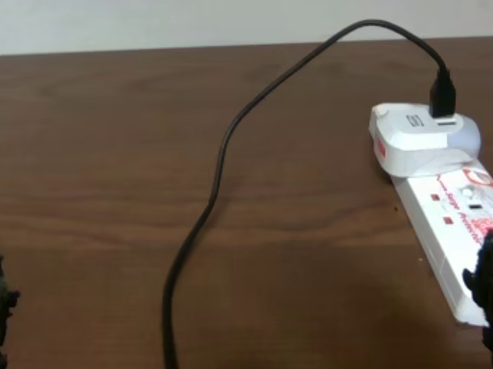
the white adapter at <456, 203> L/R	right
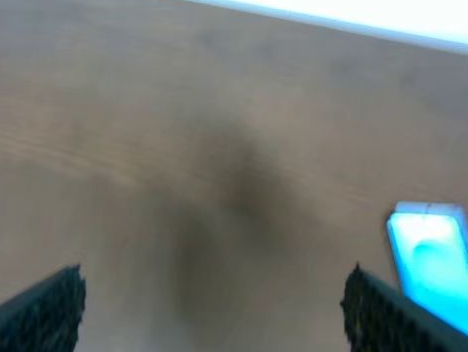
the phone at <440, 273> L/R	right
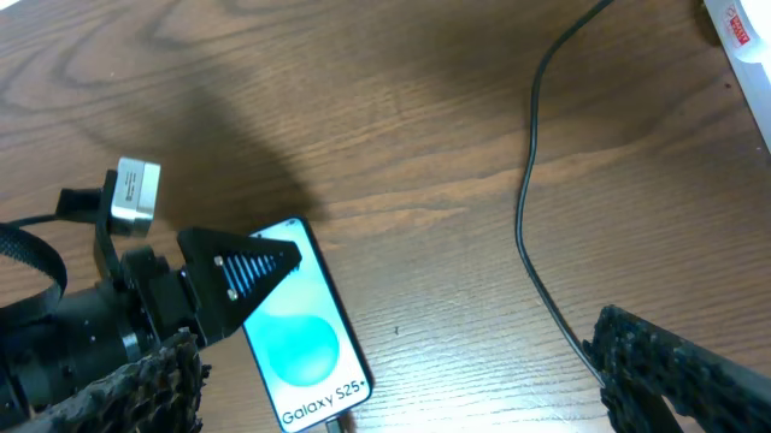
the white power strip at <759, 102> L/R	right
